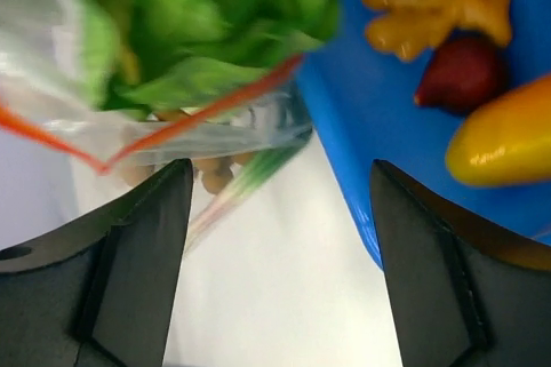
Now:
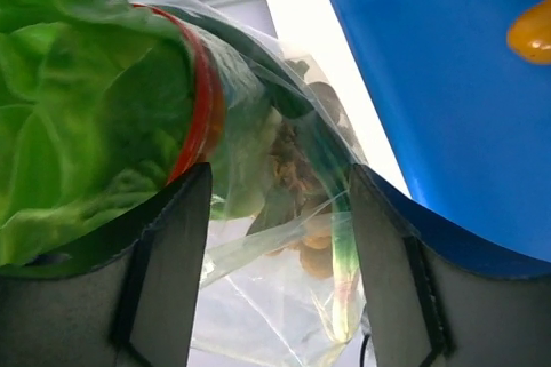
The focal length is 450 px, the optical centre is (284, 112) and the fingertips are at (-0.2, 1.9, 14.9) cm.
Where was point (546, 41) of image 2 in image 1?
[386, 39]
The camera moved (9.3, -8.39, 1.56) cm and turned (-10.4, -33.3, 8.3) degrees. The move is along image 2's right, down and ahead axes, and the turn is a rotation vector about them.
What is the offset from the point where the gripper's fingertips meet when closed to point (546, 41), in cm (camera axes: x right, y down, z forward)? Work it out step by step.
Match in image 1: (386, 39)
Lens distortion: small
Without the rotation = (386, 39) rotated by (10.4, 33.3, -8.3) degrees = (744, -147)
Disparity in x = 744 - 546 = 198 px
Pixels from centre = 744 - 284 = 460 px
Depth = (focal length * move right - pixels from centre * move ahead) / disparity = (450 * 9.3 - 460 * 1.56) / 198 = (4185 - 717.6) / 198 = 3467.4 / 198 = 17.5 cm
Right of the camera = (x - centre x) * depth / focal length = (546 - 284) * 17.5 / 450 = 10.2 cm
Down from the camera = (y - centre y) * depth / focal length = (41 - 112) * 17.5 / 450 = -2.8 cm
From the fingertips = (right, down, depth) - fingertips = (10.2, -2.8, 17.5) - (-0.2, 1.9, 14.9) = (10.4, -4.7, 2.6) cm
If I closed now, would that point be between the fingertips? no
